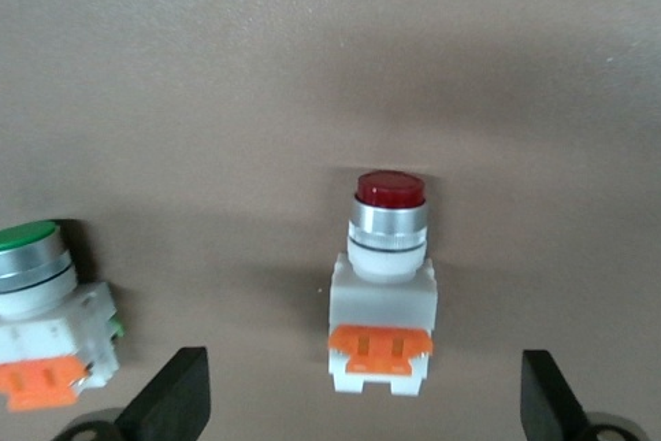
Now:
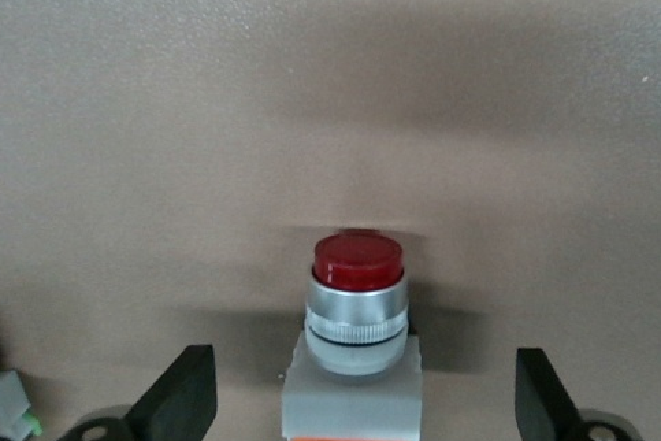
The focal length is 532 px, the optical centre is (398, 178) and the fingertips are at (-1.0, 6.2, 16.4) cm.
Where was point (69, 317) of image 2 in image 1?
[149, 245]
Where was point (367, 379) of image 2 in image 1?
[395, 279]
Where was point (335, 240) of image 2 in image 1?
[372, 175]
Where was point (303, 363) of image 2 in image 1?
[346, 265]
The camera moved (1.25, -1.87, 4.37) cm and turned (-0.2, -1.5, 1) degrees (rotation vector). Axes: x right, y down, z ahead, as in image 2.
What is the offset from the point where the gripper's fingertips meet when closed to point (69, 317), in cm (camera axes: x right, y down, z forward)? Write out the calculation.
Match in image 1: (149, 245)
Lens distortion: small
With the camera's turn undone = (149, 245) rotated by (0.2, 1.5, -1) degrees = (167, 247)
Parallax in x = 167 - 69 = 98 px
Pixels from centre = 167 - 398 = -231 px
Depth = (focal length × move right - pixels from centre × move ahead) / parallax = (532 × 1.25 - (-231) × 4.37) / 98 = (665 - (-1009.47)) / 98 = 1674.47 / 98 = 17.1 cm
Right of the camera = (x - centre x) × depth / focal length = (69 - 398) × 17.1 / 532 = -10.6 cm
Down from the camera = (y - centre y) × depth / focal length = (317 - 178) × 17.1 / 532 = 4.5 cm
From the fingertips = (right, down, depth) - fingertips = (-10.6, 4.5, 17.1) - (-1.0, 6.2, 16.4) = (-9.6, -1.7, 0.7) cm
Between the fingers? no
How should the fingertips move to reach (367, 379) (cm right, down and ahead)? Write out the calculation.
Match in image 1: (395, 279)
Lens distortion: small
With the camera's turn undone = (395, 279) rotated by (0.2, 1.5, -1) degrees = (411, 277)
Parallax in y = 277 - 379 = -102 px
Pixels from centre = 277 - 178 = 99 px
Depth = (focal length × move down - pixels from centre × move ahead) / parallax = (532 × (-1.87) - 99 × 4.37) / (-102) = (-994.84 - 432.63) / (-102) = -1427.47 / (-102) = 14.0 cm
Right of the camera = (x - centre x) × depth / focal length = (367 - 398) × 14.0 / 532 = -0.8 cm
Down from the camera = (y - centre y) × depth / focal length = (379 - 178) × 14.0 / 532 = 5.3 cm
From the fingertips = (right, down, depth) - fingertips = (-0.8, 5.3, 14.0) - (-1.0, 6.2, 16.4) = (0.2, -0.9, -2.4) cm
Between the fingers? maybe
